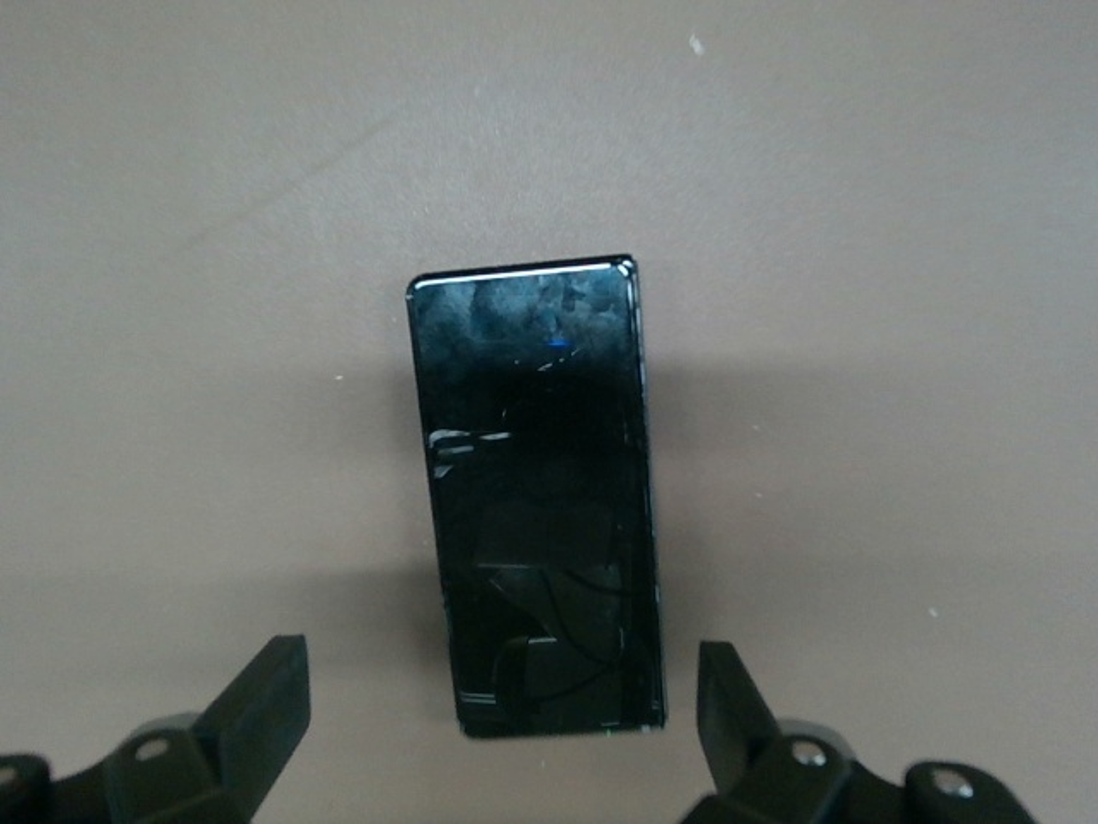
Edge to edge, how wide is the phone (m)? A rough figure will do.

0.07 m.

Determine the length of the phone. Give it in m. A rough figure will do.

0.15 m.

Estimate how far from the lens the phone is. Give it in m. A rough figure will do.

0.19 m.

